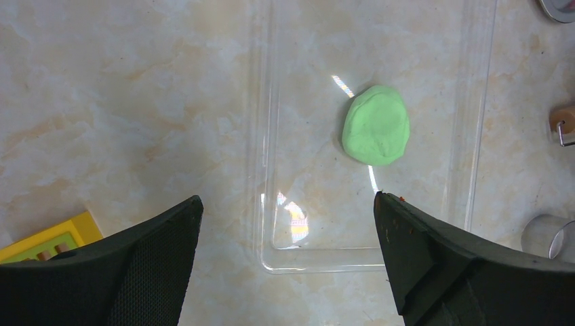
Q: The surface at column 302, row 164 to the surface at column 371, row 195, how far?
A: approximately 3.4 inches
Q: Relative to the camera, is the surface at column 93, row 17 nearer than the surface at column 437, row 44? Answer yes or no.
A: yes
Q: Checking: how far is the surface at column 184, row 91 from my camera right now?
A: approximately 10.9 inches
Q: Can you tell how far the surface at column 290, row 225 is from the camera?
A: approximately 12.2 inches
